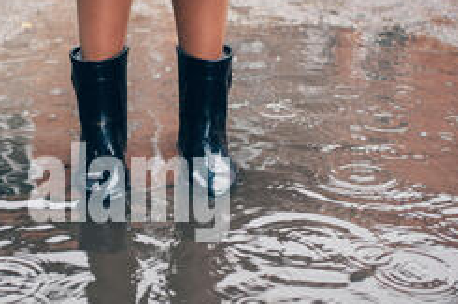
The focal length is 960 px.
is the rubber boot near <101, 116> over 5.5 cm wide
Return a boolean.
true
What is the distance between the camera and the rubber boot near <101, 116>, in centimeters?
roughly 189 cm
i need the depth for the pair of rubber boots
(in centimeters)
roughly 192 cm
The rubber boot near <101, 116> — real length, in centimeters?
roughly 26 cm
